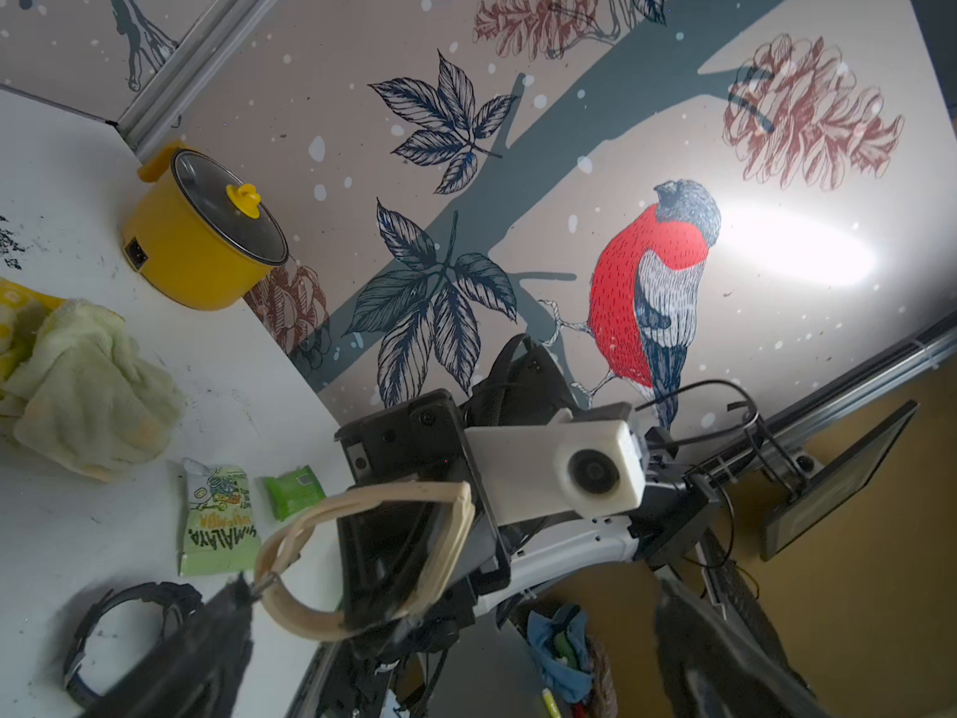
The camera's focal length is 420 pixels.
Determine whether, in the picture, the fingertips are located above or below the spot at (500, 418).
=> below
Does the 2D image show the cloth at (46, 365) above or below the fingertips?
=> above
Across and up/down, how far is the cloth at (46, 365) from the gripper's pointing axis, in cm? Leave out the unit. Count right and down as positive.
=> (-30.7, 5.6)
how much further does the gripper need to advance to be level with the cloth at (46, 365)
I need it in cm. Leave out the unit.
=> 22.0
